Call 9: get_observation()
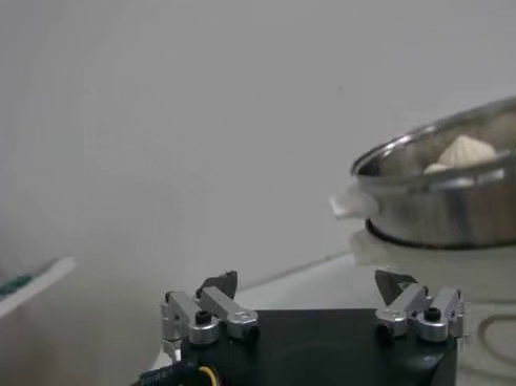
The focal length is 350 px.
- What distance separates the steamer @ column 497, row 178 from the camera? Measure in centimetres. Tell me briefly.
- About 24.1 centimetres.
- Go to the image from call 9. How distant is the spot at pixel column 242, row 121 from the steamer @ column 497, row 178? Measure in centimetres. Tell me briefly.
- roughly 50.3 centimetres
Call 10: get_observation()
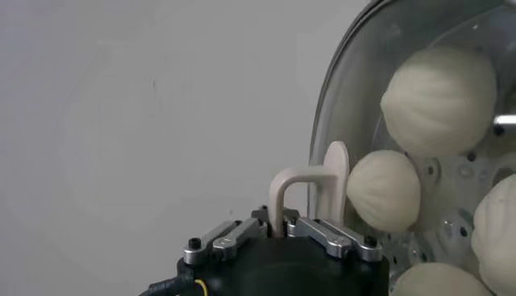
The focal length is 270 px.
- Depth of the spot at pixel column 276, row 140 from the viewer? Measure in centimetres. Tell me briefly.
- 48.0 centimetres or so.
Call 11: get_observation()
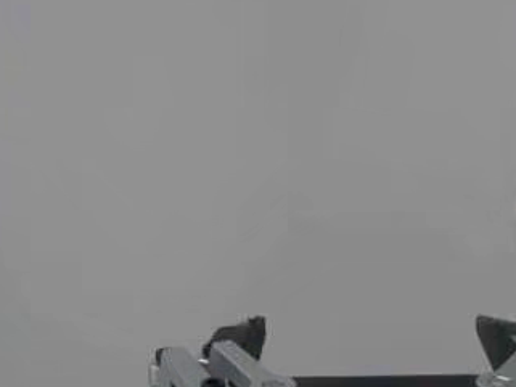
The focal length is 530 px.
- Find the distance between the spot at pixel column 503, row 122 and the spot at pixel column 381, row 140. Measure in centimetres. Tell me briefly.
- I get 13.2 centimetres.
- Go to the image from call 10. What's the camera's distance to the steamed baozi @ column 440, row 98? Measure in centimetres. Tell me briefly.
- Approximately 16.2 centimetres.
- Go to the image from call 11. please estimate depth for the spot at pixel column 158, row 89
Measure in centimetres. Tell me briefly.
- The camera is 58.7 centimetres from the spot at pixel column 158, row 89.
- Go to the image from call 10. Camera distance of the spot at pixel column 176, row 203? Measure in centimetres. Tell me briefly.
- Around 47.7 centimetres.
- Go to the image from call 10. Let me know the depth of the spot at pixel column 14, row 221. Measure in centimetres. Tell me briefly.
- Roughly 46.7 centimetres.
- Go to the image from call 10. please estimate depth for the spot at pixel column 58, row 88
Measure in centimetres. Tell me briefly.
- I'd estimate 45.7 centimetres.
